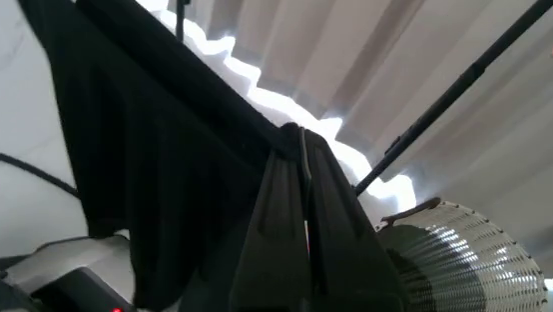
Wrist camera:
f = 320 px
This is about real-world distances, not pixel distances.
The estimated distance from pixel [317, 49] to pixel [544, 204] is 0.89 m.
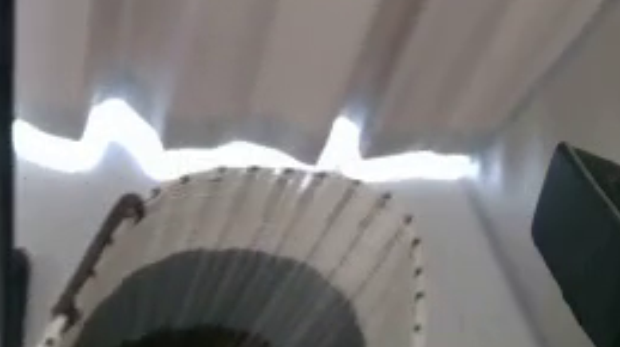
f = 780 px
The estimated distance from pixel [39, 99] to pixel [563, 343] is 0.95 m.
